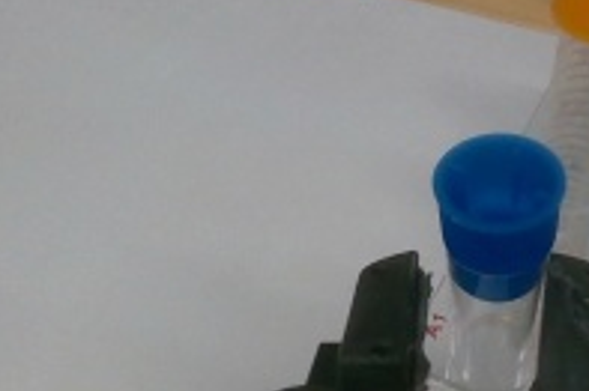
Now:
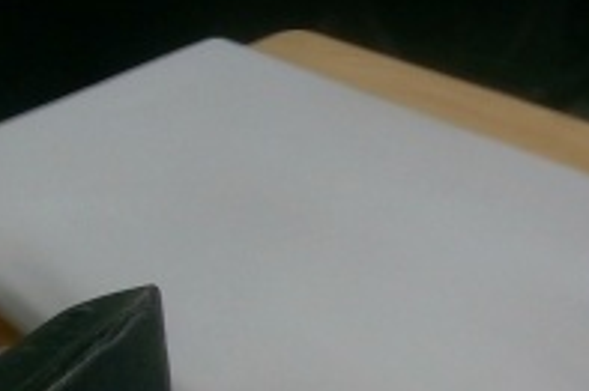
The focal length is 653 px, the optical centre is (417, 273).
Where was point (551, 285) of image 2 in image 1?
[314, 134]
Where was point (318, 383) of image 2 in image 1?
out of view
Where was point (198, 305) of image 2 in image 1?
out of view
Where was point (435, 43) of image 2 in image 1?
out of view
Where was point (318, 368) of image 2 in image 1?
out of view
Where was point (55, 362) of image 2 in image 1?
on the gripper
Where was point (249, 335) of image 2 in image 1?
out of view
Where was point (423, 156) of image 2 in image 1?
out of view
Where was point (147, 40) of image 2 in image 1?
out of view
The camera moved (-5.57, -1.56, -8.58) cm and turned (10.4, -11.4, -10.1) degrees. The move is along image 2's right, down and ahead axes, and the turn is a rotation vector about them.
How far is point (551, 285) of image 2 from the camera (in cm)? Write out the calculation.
Same point in image 1: (314, 134)
Lens distortion: small
Without the rotation = (314, 134) rotated by (-10.4, 11.4, 10.1) degrees = (460, 251)
Parallax in x = 460 − 551 = -91 px
Pixels from centre = 460 − 417 = 43 px
Depth = (focal length × move right − pixels from centre × move ahead) ÷ parallax = (653 × (-5.57) − 43 × (-8.58)) ÷ (-91) = (-3637.21 − (-368.94)) ÷ (-91) = -3268.27 ÷ (-91) = 35.9 cm
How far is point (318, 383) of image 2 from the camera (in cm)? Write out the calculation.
Same point in image 1: out of view, so can't triangulate
Estimated depth ≈ 31.0 cm
